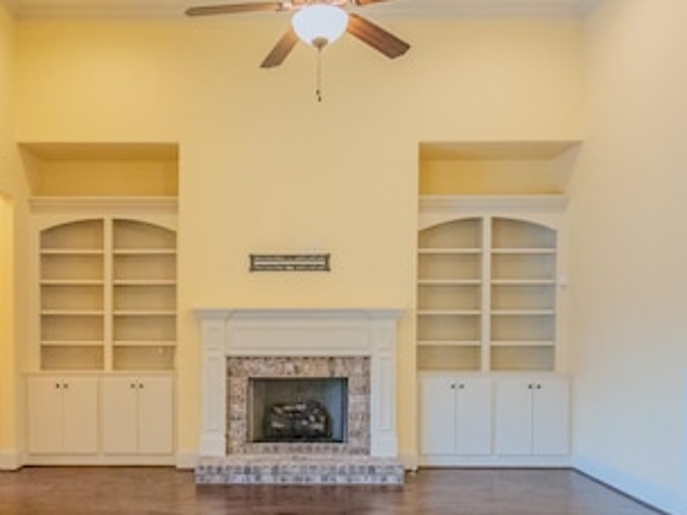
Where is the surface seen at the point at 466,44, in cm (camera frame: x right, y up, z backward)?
(98, 186, -572)

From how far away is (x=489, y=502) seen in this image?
4.58 meters

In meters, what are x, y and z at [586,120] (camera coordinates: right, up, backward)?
(1.99, 1.16, -5.87)

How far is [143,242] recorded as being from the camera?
5365 mm

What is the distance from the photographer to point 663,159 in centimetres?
485

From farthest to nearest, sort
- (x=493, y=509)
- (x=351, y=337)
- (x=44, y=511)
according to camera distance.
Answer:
(x=351, y=337) → (x=493, y=509) → (x=44, y=511)

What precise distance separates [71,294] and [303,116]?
2757 millimetres

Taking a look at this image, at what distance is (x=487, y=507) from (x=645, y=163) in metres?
2.79

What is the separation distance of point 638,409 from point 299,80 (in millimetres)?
3787

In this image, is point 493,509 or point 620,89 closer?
point 493,509

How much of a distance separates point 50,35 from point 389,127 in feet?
10.4

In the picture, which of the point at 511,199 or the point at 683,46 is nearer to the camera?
the point at 683,46

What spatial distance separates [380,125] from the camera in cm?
554

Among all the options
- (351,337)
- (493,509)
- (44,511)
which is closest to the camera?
(44,511)

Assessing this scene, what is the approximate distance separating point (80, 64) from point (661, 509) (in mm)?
5719

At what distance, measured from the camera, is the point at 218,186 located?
520 centimetres

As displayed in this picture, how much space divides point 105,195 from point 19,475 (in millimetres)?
2740

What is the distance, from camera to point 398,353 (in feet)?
17.7

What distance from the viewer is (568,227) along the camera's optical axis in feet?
19.8

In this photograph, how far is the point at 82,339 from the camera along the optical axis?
5.13 meters

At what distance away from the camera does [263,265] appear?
17.1 feet

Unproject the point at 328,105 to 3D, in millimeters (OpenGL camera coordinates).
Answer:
(-198, 1350, -5448)

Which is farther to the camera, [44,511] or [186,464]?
[186,464]
